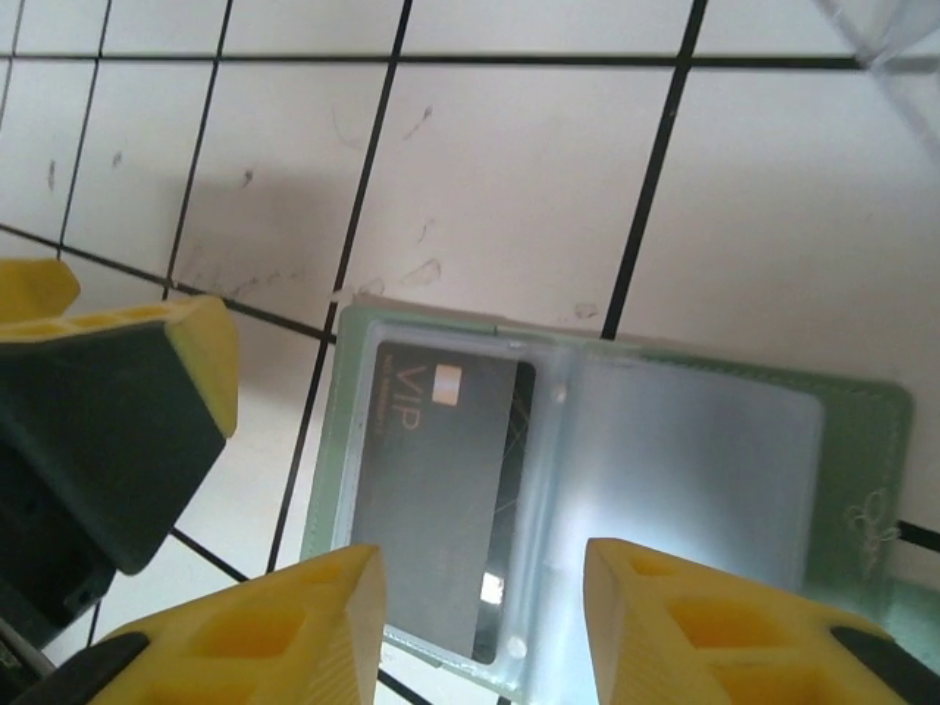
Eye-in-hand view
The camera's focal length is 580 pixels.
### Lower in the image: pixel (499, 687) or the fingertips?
In the image, pixel (499, 687) appears lower than the fingertips.

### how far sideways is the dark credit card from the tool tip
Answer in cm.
Roughly 1.3 centimeters to the left.

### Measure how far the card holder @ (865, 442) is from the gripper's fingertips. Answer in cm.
Around 9.4 centimeters to the card holder.

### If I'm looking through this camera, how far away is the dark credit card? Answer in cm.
Its depth is about 17.9 centimeters.

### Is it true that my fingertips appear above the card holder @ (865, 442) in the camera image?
No.

